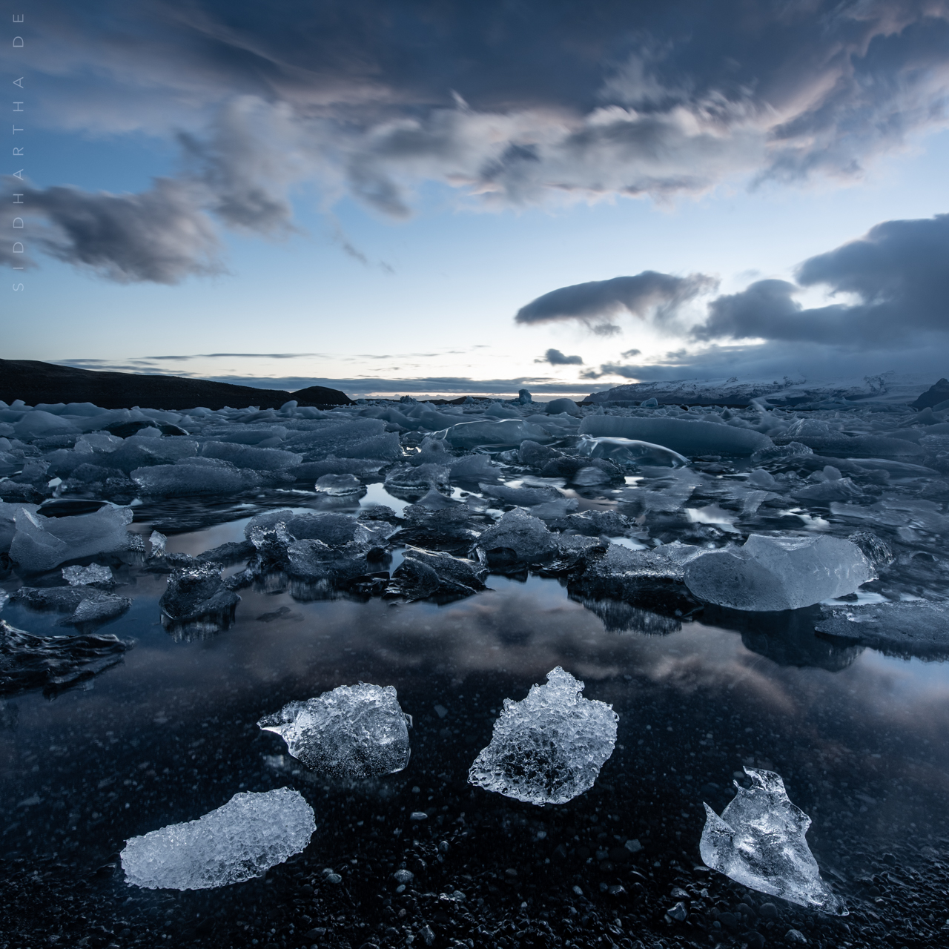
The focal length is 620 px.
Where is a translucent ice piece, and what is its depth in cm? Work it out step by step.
Position in the image: (222, 843)
Edge pixels: (125, 873), (311, 814)
Span in pixels = √((311 − 125)² + (873 − 814)²) = 195 px
Real span ≈ 25.0 cm
Depth = focal length × real span ÷ span in pixels = 620 × 25.0 ÷ 195 = 79.5 cm
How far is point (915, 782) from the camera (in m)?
0.911
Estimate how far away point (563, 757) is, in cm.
94.2
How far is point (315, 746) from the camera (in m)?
0.966
